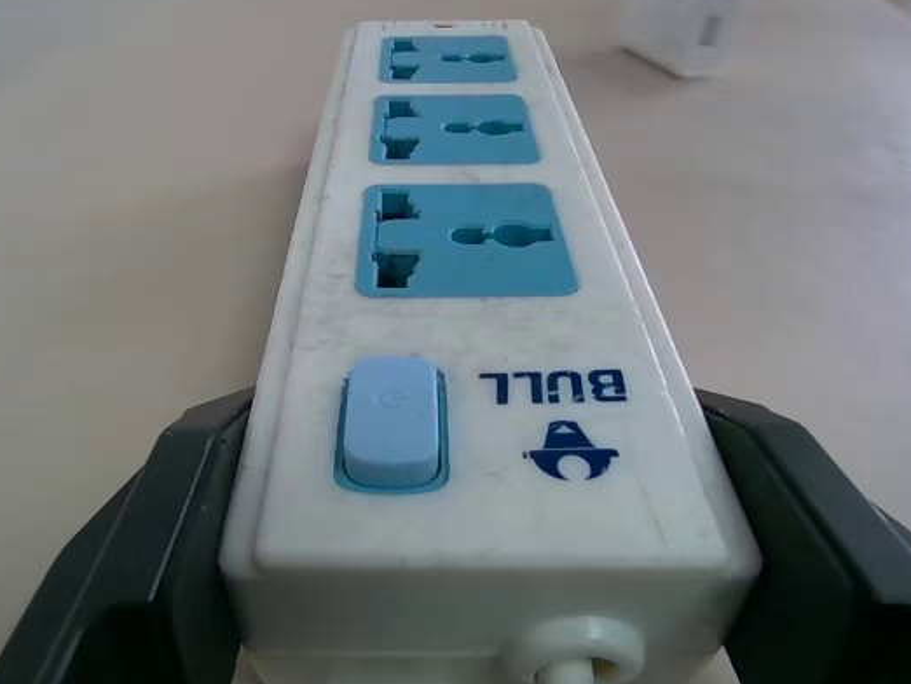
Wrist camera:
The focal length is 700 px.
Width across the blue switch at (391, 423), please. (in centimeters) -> 1.2 cm
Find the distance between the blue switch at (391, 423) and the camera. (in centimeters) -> 7.7 cm
